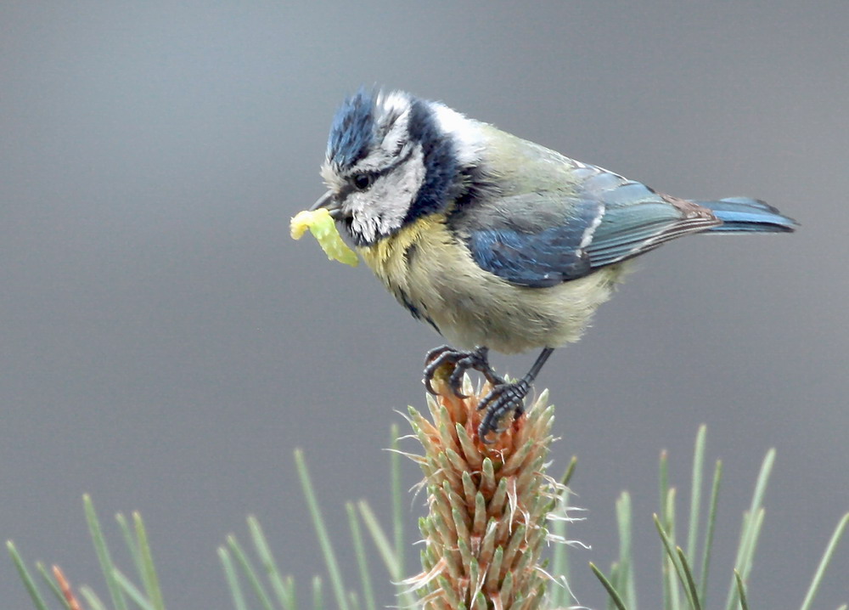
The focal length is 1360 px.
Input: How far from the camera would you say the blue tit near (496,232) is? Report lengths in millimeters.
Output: Approximately 312 mm.
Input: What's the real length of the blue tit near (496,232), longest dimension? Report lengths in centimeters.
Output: It's about 10.7 cm long.
